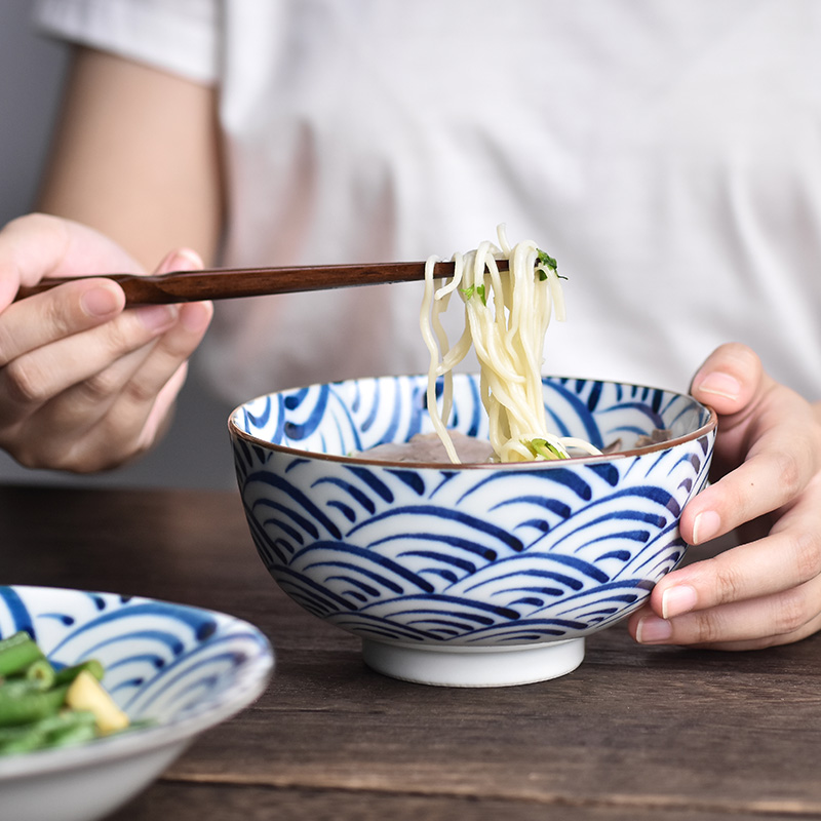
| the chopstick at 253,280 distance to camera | 51.9 cm. |
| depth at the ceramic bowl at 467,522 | 44.3 cm. |
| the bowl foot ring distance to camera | 47.6 cm. |
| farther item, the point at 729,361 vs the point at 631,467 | The point at 729,361. |
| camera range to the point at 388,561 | 45.1 cm. |
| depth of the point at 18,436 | 64.9 cm. |
